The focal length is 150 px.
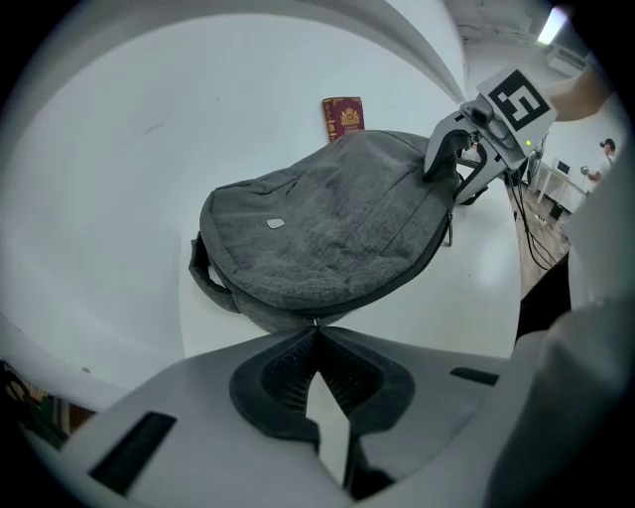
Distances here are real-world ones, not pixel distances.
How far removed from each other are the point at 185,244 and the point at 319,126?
0.568m

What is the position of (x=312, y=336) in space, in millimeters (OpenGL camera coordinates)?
(-3, -56, -95)

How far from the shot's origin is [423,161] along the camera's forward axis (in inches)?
7.52

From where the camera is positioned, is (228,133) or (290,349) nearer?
(290,349)

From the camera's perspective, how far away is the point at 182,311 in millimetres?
162

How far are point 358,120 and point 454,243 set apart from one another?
592 millimetres

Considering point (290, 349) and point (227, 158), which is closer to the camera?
point (290, 349)

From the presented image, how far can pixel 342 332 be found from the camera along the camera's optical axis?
9.4cm

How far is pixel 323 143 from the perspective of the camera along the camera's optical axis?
1.613ft

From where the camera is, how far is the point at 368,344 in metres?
0.074

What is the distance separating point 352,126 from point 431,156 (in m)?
0.471

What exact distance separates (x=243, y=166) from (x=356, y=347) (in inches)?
19.18

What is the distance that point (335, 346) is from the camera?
0.083 m

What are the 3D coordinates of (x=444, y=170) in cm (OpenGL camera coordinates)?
(19.3, 12.8, -16.7)

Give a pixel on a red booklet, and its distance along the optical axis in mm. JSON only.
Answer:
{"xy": [342, 117], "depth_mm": 433}

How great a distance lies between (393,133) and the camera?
22.4cm

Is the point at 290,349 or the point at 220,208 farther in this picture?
the point at 220,208

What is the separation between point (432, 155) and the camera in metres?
0.161
